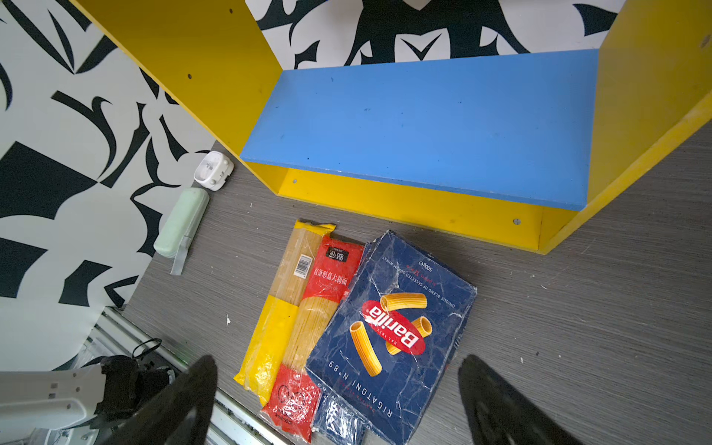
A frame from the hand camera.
- range to the Barilla rigatoni box at 396,331 from gripper tips: 9.5 inches
